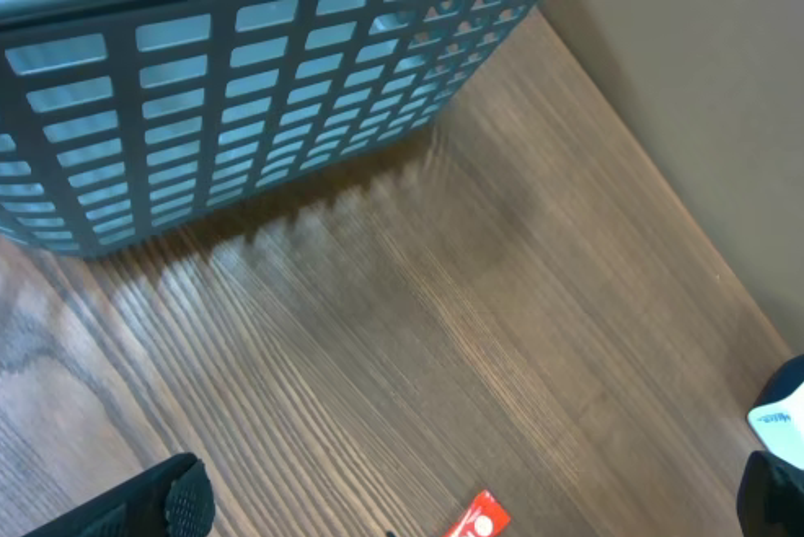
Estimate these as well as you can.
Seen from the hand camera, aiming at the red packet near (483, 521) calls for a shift down.
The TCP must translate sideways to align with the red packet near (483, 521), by 7 millimetres to the right.
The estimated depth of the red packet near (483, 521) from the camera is 417 millimetres.
